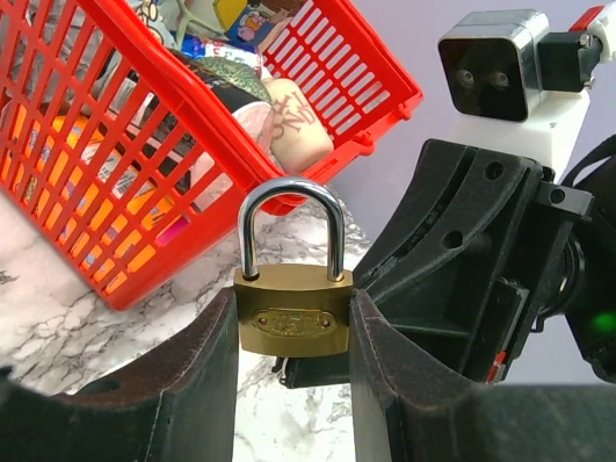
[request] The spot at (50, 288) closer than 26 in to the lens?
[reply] yes
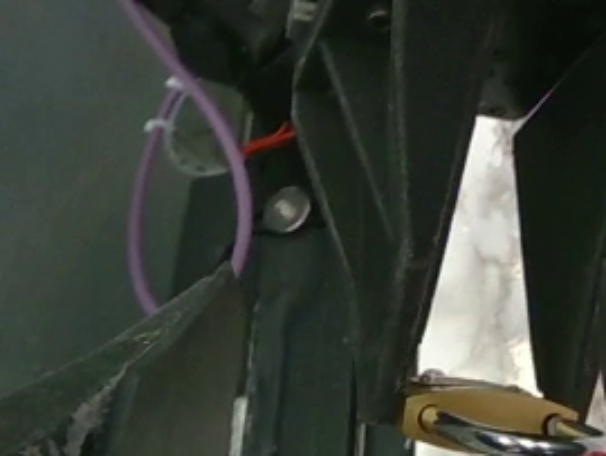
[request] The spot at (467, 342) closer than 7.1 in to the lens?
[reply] no
